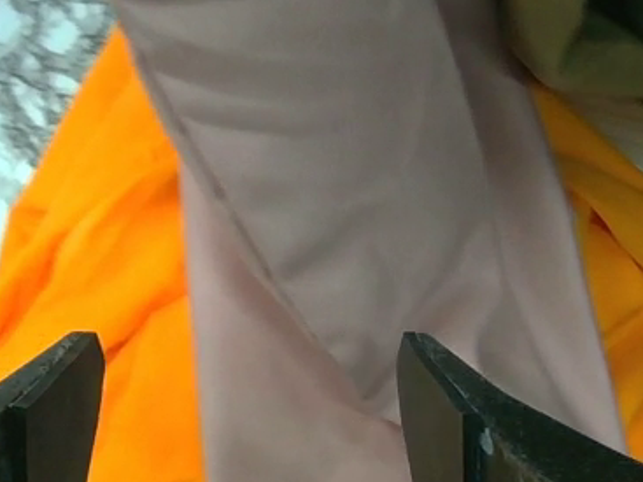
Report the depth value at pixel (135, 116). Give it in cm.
about 30.1 cm
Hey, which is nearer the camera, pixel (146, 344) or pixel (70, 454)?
pixel (70, 454)
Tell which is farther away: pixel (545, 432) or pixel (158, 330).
pixel (158, 330)
